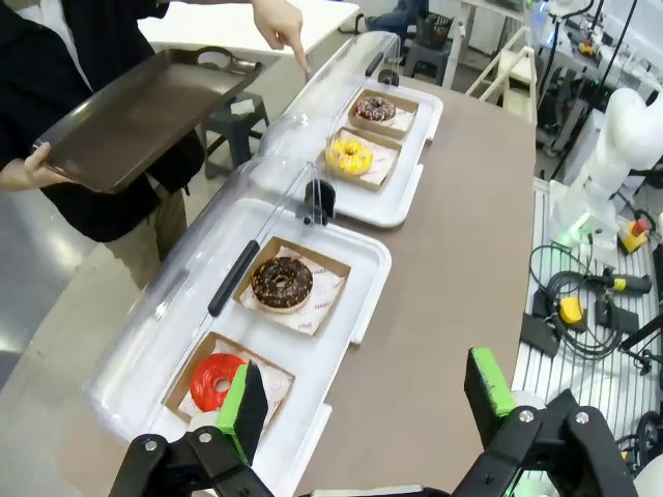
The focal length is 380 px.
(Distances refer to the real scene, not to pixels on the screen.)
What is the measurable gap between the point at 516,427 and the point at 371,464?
1.446 ft

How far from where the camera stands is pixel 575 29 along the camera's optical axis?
1.965 meters

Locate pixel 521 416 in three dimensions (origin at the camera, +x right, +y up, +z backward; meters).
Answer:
(0.052, -0.044, -0.086)

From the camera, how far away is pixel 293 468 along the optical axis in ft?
1.386

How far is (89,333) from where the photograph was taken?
1.414 m

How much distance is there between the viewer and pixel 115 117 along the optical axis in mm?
540

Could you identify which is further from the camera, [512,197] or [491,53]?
[491,53]

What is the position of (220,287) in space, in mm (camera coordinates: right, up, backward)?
(-110, -35, -365)

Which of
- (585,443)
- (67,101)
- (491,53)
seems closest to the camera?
(585,443)

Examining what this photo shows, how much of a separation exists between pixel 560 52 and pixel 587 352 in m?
1.819

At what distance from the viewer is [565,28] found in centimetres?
192.2

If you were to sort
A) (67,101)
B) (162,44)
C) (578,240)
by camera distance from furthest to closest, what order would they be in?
1. (162,44)
2. (578,240)
3. (67,101)

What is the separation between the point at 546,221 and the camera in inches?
35.22

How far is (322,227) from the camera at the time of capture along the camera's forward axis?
0.635m

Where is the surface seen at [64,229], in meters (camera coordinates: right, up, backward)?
(-1.479, 0.132, -1.729)

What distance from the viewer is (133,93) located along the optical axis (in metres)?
0.584

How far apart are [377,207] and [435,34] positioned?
1.992 metres

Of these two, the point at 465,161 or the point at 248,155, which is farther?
the point at 248,155

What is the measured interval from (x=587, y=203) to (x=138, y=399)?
3.220 feet

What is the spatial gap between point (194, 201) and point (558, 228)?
1658 millimetres

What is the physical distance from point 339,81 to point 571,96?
2364 mm

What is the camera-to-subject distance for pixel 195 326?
0.354 m

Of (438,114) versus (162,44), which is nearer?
(438,114)
